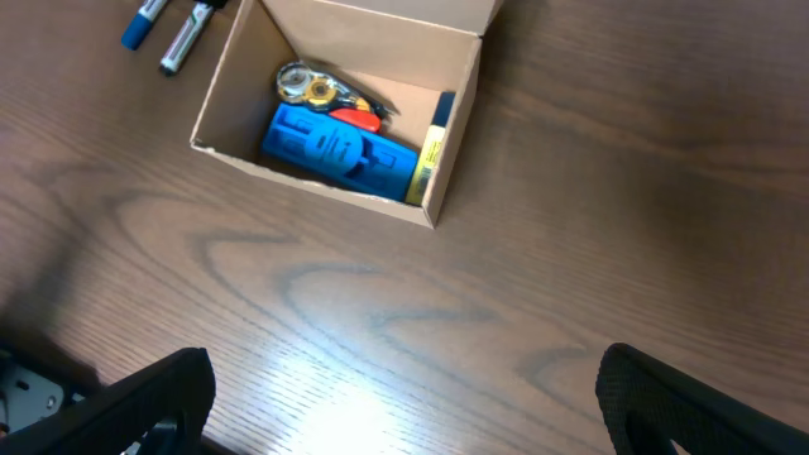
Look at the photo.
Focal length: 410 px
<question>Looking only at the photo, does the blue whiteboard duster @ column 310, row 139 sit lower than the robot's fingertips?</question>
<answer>No.</answer>
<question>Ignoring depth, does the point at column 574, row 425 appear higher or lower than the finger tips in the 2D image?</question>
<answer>Lower.</answer>
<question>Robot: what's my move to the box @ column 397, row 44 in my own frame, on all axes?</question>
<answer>Left by 0.5 centimetres, up by 6.7 centimetres, forward by 30.0 centimetres.</answer>
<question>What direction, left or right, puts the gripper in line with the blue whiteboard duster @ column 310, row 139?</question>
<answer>Left.</answer>
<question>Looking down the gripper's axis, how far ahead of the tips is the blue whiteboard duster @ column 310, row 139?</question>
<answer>30.2 centimetres.</answer>
